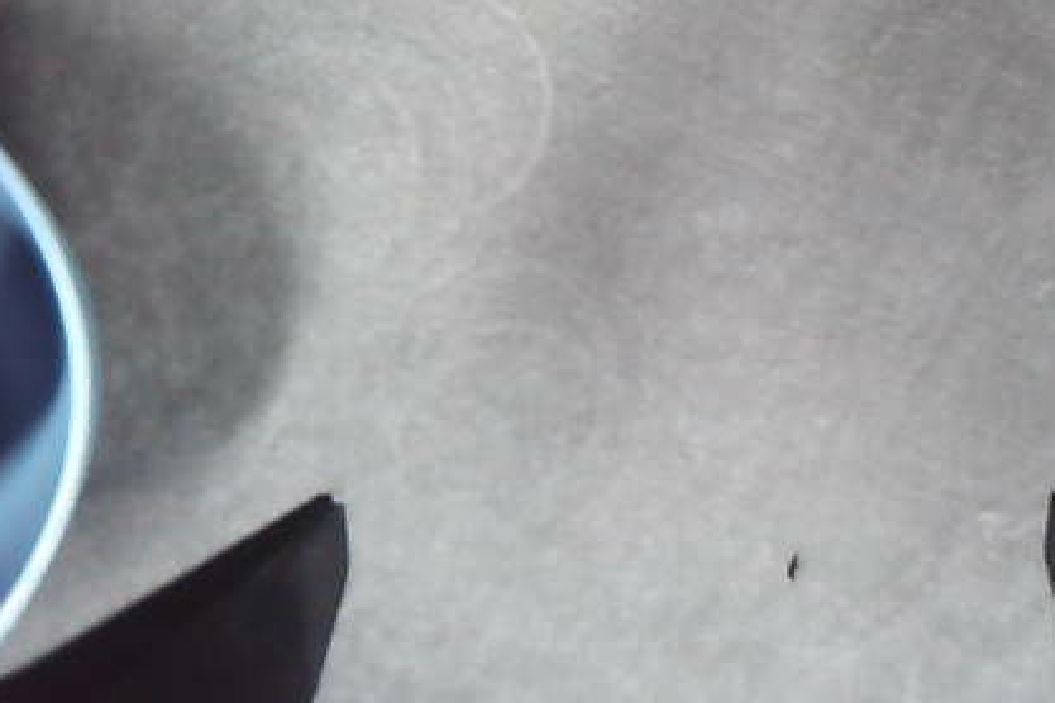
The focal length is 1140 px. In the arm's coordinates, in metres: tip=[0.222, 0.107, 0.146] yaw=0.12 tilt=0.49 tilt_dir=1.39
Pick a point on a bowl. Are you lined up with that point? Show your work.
Bowl: at (21, 413)
Where the gripper would land: (603, 444)
Offset right in the image ≈ -0.111 m
Offset up in the image ≈ 0.006 m
Image right, in the arm's axes = (cos(yaw), sin(yaw)) = (cos(0.12), sin(0.12)) = (0.993, 0.120)
Image up, in the arm's axes = (-sin(yaw), cos(yaw)) = (-0.120, 0.993)
Move = offset right * image right + offset up * image up = -0.111 * (0.993, 0.120) + 0.006 * (-0.120, 0.993) = (-0.111, -0.007) m
New position = tip + move = (0.222, 0.107) + (-0.111, -0.007) = (0.111, 0.100) m
Length of the move = sqrt((-0.111)^2 + (-0.007)^2) = 0.111 m
Lined up (within 0.02 m)? 0.111 >= 0.02, so no
